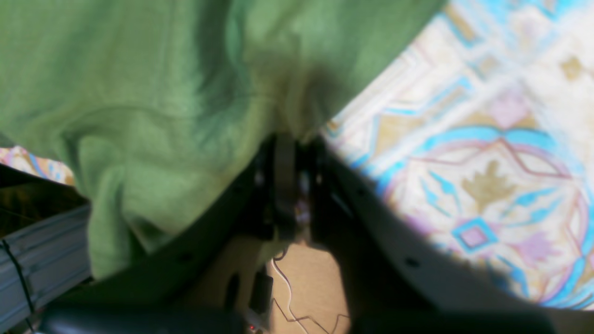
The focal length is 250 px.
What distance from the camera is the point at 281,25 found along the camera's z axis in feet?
0.32

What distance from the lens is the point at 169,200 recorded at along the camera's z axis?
132 mm

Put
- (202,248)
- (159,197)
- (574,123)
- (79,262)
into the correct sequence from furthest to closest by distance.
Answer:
(79,262), (159,197), (574,123), (202,248)

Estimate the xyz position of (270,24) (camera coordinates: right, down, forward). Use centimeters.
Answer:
(-1.0, -5.6, 10.0)

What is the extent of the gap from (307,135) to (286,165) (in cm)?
1.9

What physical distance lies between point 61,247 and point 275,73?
1.038 ft

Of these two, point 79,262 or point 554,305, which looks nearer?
point 554,305

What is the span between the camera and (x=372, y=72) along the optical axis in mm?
99

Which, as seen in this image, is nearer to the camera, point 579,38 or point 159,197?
point 579,38

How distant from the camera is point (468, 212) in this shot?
0.10m

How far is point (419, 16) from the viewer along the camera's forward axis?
91 millimetres

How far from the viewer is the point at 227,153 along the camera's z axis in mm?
122

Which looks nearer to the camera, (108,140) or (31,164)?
(108,140)

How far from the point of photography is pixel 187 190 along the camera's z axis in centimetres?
13.0

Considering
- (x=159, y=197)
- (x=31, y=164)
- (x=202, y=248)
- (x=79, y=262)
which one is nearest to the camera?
(x=202, y=248)

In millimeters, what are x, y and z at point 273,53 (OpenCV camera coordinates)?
(-10, -47, 104)

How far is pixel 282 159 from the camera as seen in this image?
0.09m

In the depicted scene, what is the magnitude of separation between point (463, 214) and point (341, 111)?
6.5cm

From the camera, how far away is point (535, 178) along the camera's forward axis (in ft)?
0.30

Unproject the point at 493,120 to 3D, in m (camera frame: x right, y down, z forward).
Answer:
(0.072, -0.017, 0.092)

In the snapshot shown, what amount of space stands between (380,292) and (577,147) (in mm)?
89

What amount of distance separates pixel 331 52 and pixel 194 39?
0.06 metres
